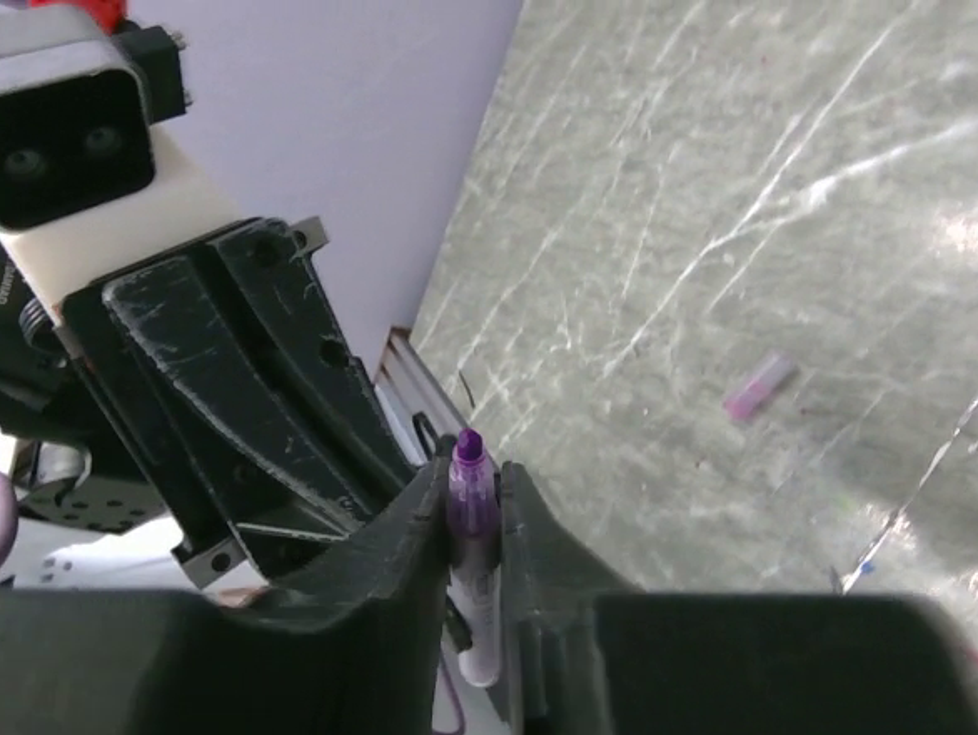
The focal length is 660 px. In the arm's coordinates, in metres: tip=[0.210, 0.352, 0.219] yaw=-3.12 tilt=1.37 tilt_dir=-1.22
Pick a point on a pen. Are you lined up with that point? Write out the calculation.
Pen: pixel (473, 510)
Going straight down, the gripper lands at: (944, 530)
Gap right in the image ~ 0.021 m (measured parallel to the ground, though from here the point appears left of the landing spot)
Gap up in the image ~ -0.010 m (measured parallel to the ground, though from here the point appears above the landing spot)
Image right, in the arm's axes = (cos(yaw), sin(yaw)) = (cos(-3.12), sin(-3.12)) = (-1.000, -0.022)
Image up, in the arm's axes = (-sin(yaw), cos(yaw)) = (0.022, -1.000)
Move = gap right * image right + gap up * image up = 0.021 * (-1.000, -0.022) + (-0.010) * (0.022, -1.000) = (-0.021, 0.010) m
Target = tip + move = (0.210, 0.352) + (-0.021, 0.010) = (0.189, 0.362) m
Length of the move = sqrt((-0.021)**2 + 0.010**2) = 0.023 m
Lined up (within 0.02 m)? 0.023 >= 0.02, so no
